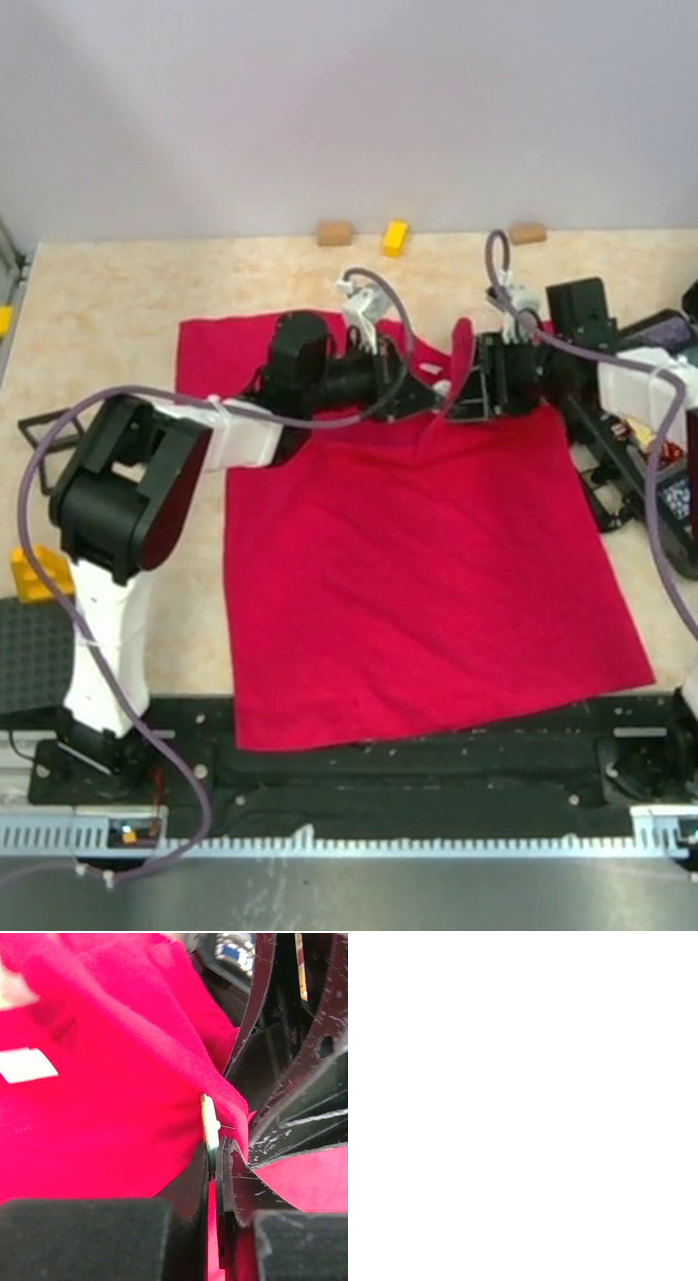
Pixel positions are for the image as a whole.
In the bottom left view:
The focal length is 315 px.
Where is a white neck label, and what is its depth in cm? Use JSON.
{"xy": [18, 1065], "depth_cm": 18.3}
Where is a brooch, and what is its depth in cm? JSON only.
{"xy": [209, 1123], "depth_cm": 13.5}
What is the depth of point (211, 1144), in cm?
13.0
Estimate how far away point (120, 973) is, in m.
0.167
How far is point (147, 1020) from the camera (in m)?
0.162
